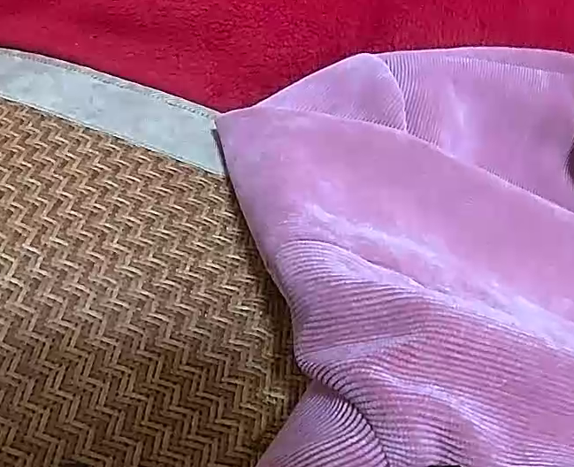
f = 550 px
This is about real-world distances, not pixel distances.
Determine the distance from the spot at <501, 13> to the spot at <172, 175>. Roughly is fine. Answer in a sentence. From the spot at <501, 13> to the spot at <172, 175> it is 0.18 m.
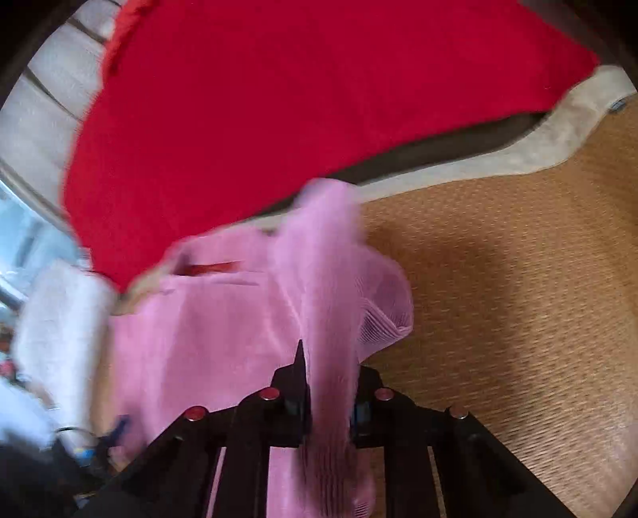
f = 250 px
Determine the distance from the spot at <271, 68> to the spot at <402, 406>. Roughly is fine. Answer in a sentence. From the spot at <271, 68> to the spot at <402, 406> it is 0.34 m.
